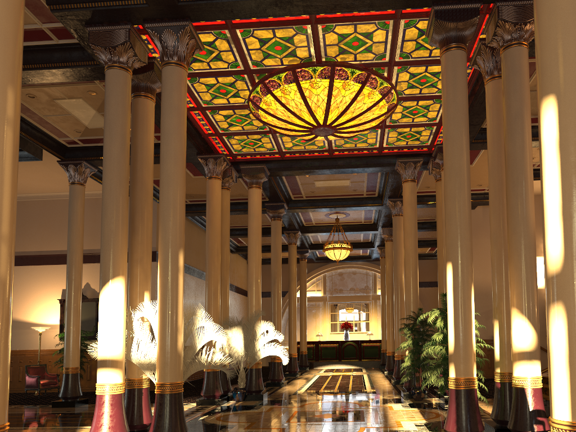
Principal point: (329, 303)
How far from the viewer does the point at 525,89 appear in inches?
257

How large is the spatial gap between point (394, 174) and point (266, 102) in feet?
16.9

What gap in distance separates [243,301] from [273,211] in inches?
476

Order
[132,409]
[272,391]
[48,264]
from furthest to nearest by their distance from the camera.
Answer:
[48,264] > [272,391] > [132,409]

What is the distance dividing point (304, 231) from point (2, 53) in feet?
56.3

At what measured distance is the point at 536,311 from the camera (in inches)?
249

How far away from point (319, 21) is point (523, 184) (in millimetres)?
3866

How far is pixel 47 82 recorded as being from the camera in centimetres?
831

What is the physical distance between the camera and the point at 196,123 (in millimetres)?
10523

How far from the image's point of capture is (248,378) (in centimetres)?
1210

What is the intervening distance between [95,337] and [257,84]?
391 inches

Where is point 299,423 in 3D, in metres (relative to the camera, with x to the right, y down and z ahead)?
(-0.44, 2.09, 8.48)

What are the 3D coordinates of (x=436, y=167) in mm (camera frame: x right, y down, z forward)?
(2662, -3353, 12076)

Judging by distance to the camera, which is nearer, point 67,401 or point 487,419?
point 487,419

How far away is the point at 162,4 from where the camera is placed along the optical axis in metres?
6.44

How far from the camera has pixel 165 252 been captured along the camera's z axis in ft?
21.8

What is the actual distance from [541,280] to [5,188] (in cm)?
1662

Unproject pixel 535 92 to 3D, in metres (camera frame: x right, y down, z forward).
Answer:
(4.05, -4.14, 9.61)

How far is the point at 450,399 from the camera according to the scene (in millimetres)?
6405

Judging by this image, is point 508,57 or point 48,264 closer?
point 508,57

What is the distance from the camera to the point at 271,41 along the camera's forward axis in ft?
25.4

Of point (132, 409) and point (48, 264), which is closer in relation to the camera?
point (132, 409)

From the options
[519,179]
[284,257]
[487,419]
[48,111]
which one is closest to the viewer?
[519,179]
